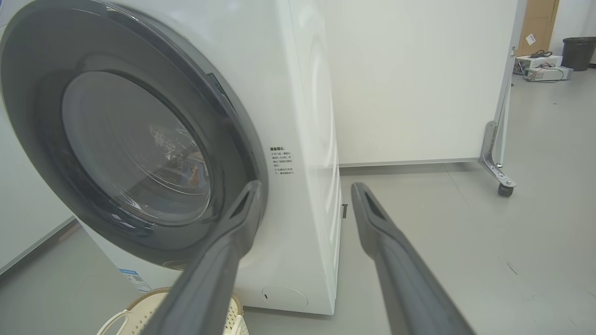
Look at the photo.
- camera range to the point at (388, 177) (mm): 939
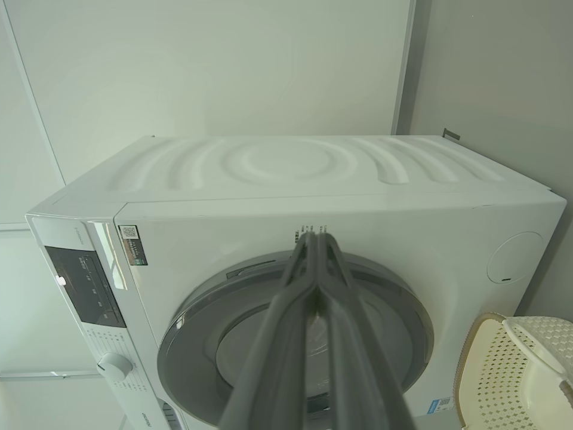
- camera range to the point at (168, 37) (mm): 755
